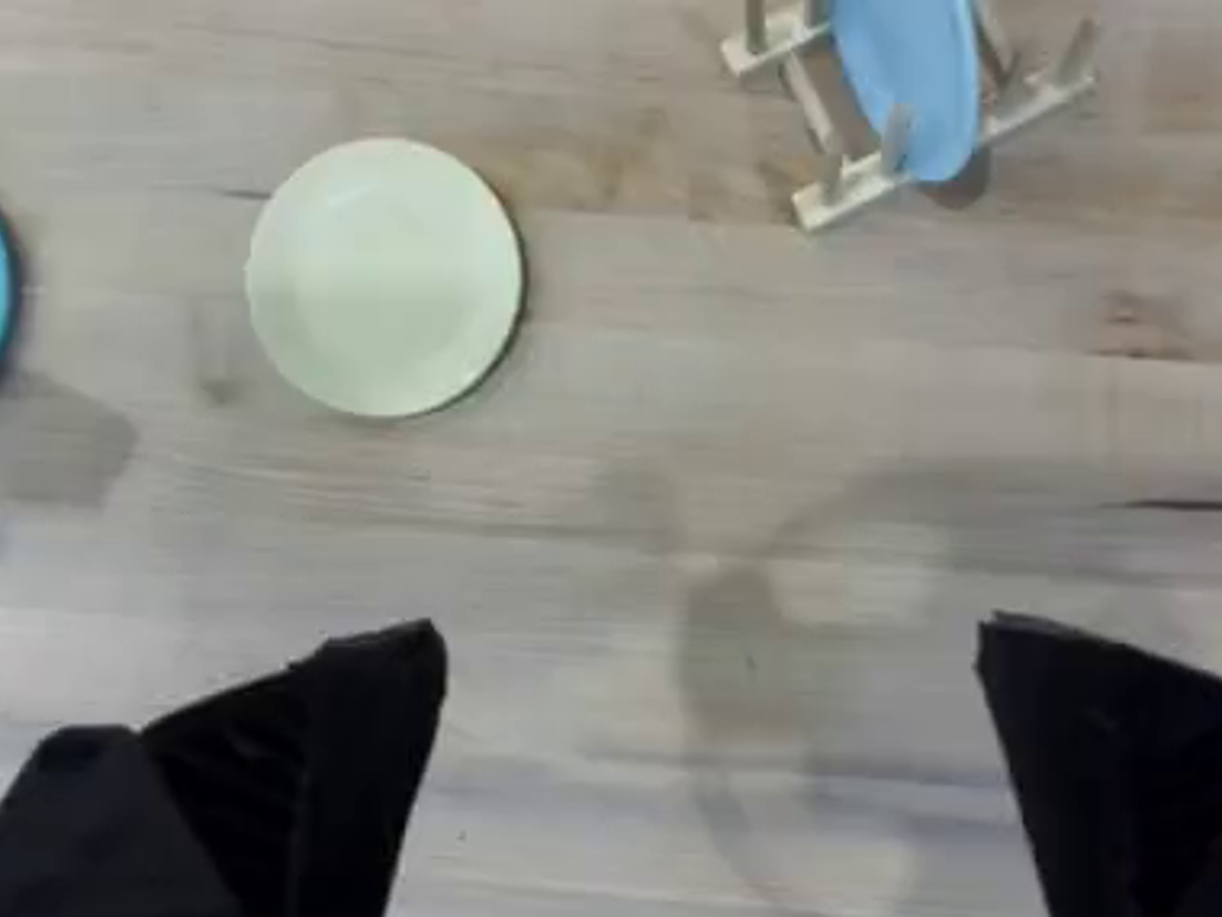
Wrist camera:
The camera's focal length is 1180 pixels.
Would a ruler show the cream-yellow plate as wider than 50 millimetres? Yep
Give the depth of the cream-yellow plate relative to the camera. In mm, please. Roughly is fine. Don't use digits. Four hundred ninety-two millimetres
